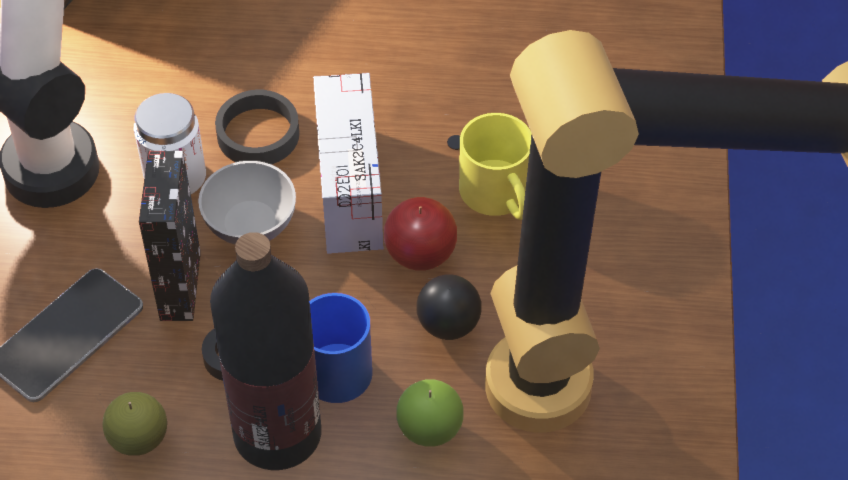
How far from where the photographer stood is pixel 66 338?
185.3cm

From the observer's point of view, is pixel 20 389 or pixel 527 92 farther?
pixel 20 389

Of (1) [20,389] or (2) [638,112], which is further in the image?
(1) [20,389]

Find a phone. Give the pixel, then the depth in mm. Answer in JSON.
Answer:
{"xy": [66, 334], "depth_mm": 1856}

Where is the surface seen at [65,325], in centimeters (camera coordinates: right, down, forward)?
(-36.9, 8.8, 186.2)

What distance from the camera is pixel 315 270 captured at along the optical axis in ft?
6.28

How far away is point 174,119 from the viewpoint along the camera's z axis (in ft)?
6.22

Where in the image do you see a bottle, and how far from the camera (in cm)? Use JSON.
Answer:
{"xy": [267, 356], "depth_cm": 160.6}

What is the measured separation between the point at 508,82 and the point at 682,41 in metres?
0.21

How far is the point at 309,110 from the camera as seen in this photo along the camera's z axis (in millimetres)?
2045

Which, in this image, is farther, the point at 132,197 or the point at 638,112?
the point at 132,197

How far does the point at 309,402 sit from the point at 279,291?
17.5cm

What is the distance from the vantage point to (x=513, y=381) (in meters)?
1.79

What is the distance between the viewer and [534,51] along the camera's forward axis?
4.810ft

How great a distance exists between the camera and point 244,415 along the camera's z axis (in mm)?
1699

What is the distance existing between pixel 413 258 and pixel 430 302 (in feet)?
0.23

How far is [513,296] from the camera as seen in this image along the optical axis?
5.602 ft

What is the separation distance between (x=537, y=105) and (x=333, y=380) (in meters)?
0.45

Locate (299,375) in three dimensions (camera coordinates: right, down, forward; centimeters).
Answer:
(-11.4, 12.4, 165.6)
